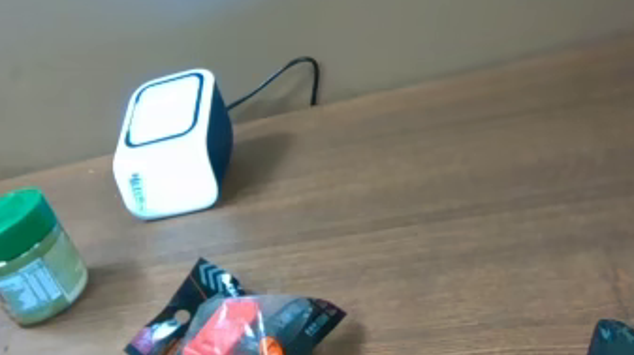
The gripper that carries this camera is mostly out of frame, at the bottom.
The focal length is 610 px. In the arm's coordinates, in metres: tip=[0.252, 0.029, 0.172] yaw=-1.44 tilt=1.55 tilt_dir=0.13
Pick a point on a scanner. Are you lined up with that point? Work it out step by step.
Scanner: pixel (172, 145)
Where the gripper would land if lowered vertically: below the picture
Error right in the picture ≈ -0.148 m
Error up in the picture ≈ 0.387 m
Picture right, in the arm's axes = (cos(yaw), sin(yaw)) = (cos(-1.44), sin(-1.44)) = (0.130, -0.991)
Picture up, in the arm's axes = (-sin(yaw), cos(yaw)) = (0.991, 0.130)
Move = error right × picture right + error up × picture up = -0.148 × (0.130, -0.991) + 0.387 × (0.991, 0.130) = (0.364, 0.197) m
Goal = tip + move = (0.252, 0.029) + (0.364, 0.197) = (0.616, 0.226) m
Length of the move = √(0.364² + 0.197²) = 0.414 m
Lined up (within 0.02 m)? 0.414 ≥ 0.02, so no
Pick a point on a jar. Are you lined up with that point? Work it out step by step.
Jar: pixel (27, 256)
Where the gripper would land if lowered vertically: below the picture
Error right in the picture ≈ -0.240 m
Error up in the picture ≈ 0.277 m
Picture right, in the arm's axes = (cos(yaw), sin(yaw)) = (cos(-1.44), sin(-1.44)) = (0.130, -0.991)
Picture up, in the arm's axes = (-sin(yaw), cos(yaw)) = (0.991, 0.130)
Move = error right × picture right + error up × picture up = -0.240 × (0.130, -0.991) + 0.277 × (0.991, 0.130) = (0.243, 0.274) m
Goal = tip + move = (0.252, 0.029) + (0.243, 0.274) = (0.495, 0.303) m
Length of the move = √(0.243² + 0.274²) = 0.366 m
Lined up (within 0.02 m)? 0.366 ≥ 0.02, so no
